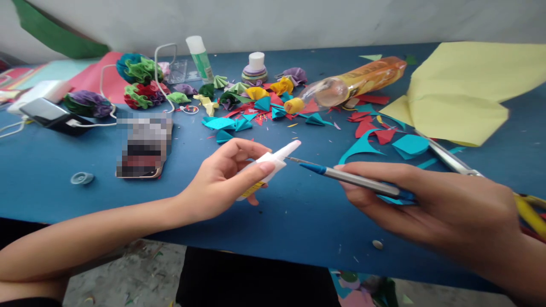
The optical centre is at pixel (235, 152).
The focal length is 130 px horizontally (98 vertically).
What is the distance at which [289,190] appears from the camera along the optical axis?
196 mm

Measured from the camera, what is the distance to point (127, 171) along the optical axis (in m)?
0.226

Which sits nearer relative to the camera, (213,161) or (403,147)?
(213,161)

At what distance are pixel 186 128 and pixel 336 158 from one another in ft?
0.914

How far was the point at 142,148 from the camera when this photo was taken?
0.837 ft

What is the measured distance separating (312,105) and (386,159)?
0.555 feet

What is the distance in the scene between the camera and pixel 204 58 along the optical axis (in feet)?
0.878

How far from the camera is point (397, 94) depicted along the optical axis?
0.262 metres

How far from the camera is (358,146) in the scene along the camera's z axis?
21.3cm

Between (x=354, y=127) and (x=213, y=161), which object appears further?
(x=354, y=127)

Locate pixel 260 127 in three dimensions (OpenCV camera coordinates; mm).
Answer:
(47, -63, 255)

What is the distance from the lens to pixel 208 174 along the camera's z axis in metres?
0.124

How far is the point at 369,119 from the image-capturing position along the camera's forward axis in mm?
240

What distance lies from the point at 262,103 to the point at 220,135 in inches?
4.53

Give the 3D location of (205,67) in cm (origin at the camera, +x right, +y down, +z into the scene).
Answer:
(-6.4, -23.5, 28.1)

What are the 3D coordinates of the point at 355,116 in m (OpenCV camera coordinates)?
(0.215, -0.086, 0.243)

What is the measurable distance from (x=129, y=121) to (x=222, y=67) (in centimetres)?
31.9

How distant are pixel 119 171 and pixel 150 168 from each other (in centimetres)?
5.1

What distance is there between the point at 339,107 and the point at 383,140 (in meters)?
0.102

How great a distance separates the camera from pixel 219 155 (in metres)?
0.131
